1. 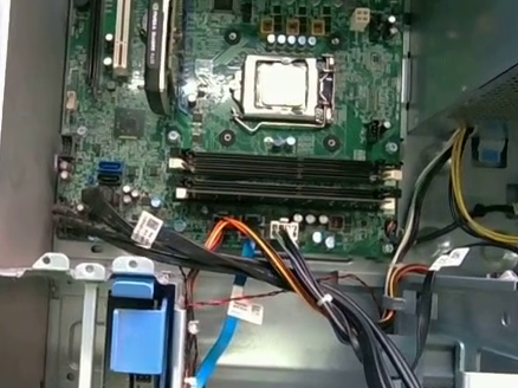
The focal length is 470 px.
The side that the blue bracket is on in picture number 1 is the left.
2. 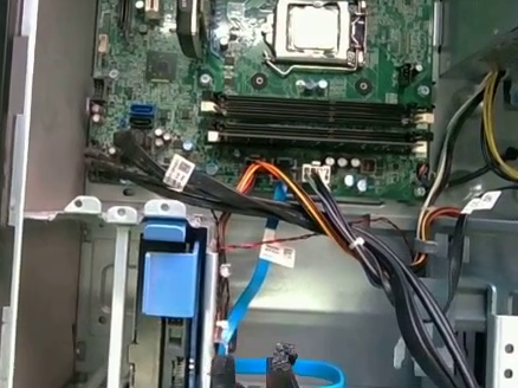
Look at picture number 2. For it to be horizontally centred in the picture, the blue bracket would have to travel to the right.
